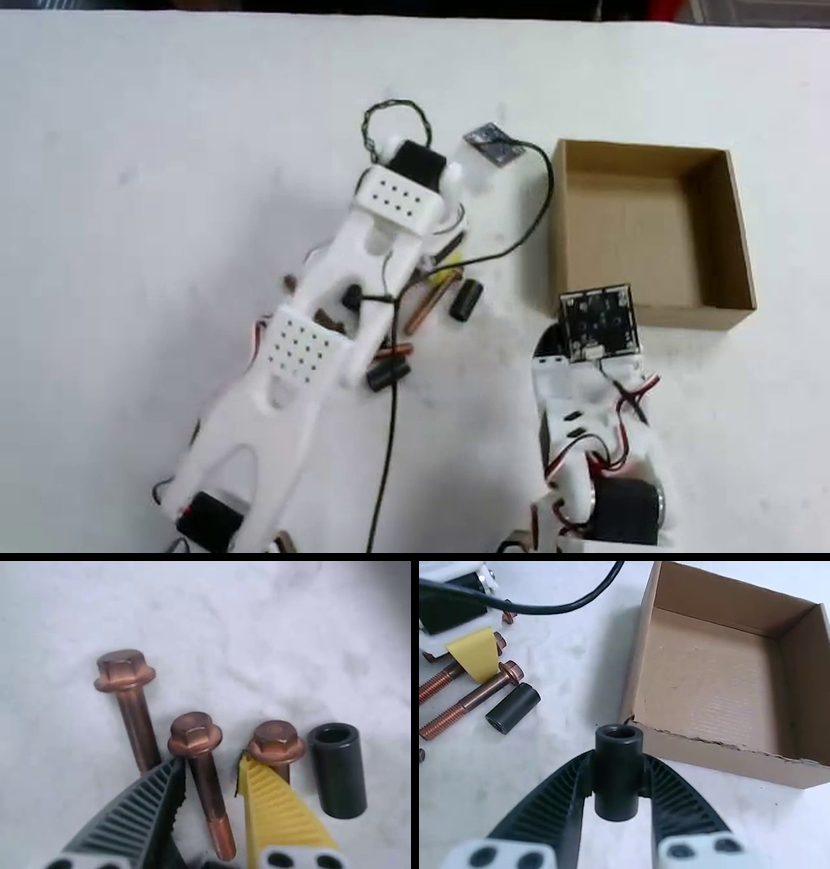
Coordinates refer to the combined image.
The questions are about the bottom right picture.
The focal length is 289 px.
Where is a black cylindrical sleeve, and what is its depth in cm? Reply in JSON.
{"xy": [619, 748], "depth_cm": 11.6}
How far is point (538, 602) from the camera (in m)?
0.269
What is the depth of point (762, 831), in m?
0.204
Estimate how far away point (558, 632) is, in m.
0.254
